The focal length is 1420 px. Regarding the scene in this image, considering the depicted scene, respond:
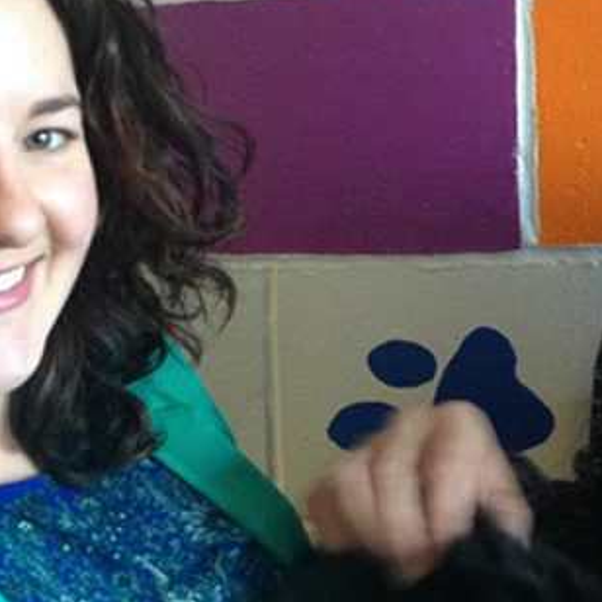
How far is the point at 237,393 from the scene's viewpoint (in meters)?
1.59

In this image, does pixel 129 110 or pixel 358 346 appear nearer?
pixel 129 110

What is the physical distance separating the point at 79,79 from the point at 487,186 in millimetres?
488

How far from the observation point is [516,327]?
148 centimetres

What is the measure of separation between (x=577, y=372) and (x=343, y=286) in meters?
0.27

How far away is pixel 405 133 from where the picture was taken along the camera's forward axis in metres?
1.49

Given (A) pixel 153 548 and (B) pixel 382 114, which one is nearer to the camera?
(A) pixel 153 548

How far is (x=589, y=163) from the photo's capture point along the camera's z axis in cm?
144

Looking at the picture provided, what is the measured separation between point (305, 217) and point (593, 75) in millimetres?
340

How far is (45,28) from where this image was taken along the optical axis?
1.06 meters

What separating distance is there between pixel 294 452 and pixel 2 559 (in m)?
0.59

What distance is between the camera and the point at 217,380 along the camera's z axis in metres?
1.61

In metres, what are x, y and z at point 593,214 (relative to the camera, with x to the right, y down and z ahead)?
(0.30, -0.09, 1.45)

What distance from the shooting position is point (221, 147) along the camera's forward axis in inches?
60.1

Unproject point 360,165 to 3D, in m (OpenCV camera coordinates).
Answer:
(0.06, -0.14, 1.51)

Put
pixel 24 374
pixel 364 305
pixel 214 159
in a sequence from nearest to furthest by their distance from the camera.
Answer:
pixel 24 374, pixel 214 159, pixel 364 305

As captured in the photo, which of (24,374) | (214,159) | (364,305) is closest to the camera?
(24,374)

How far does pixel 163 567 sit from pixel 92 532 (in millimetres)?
60

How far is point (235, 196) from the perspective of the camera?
1321mm

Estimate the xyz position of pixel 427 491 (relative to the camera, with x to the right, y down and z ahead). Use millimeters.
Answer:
(92, 139, 1027)

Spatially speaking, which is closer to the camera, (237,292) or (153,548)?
(153,548)

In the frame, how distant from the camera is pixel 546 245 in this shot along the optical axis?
146 centimetres

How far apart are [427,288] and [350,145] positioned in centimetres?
17
